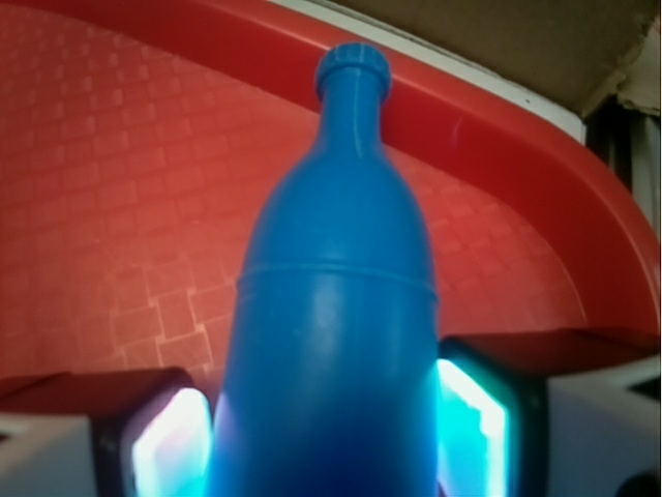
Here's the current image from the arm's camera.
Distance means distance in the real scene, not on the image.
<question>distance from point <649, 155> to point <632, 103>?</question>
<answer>0.7 inches</answer>
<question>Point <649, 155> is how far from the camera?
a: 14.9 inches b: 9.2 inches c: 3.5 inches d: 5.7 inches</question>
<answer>c</answer>
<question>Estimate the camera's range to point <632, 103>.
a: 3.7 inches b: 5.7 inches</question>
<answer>a</answer>
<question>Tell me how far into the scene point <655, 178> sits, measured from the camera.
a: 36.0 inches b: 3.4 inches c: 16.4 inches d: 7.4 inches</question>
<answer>b</answer>
